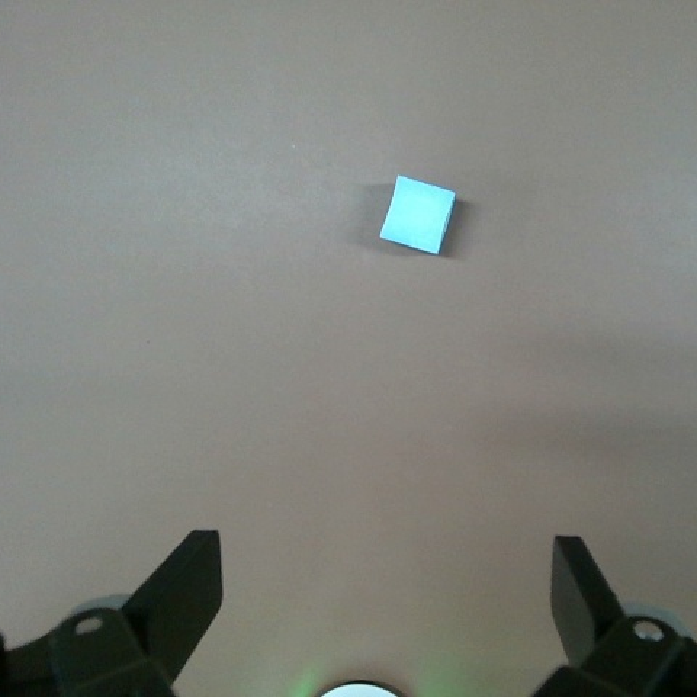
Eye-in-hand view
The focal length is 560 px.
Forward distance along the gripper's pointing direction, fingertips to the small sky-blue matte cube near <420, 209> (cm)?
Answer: About 38.8 centimeters.
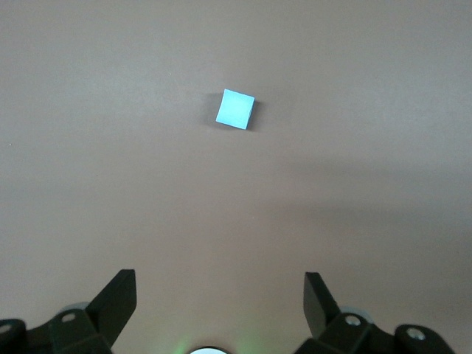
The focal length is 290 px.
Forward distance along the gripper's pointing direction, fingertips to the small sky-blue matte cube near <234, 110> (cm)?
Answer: About 37.7 centimeters.
